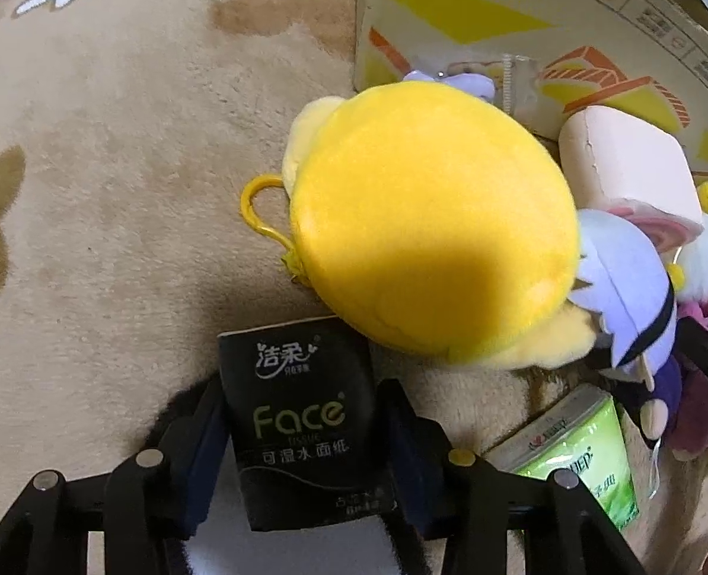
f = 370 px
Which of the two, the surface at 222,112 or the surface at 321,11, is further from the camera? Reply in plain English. Between the surface at 222,112 and the surface at 321,11, the object deeper in the scene is the surface at 321,11.
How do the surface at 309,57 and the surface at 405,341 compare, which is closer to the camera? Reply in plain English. Looking at the surface at 309,57 and the surface at 405,341, the camera sits closer to the surface at 405,341.
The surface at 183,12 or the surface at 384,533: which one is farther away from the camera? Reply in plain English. Of the surface at 183,12 and the surface at 384,533, the camera is farther from the surface at 183,12.
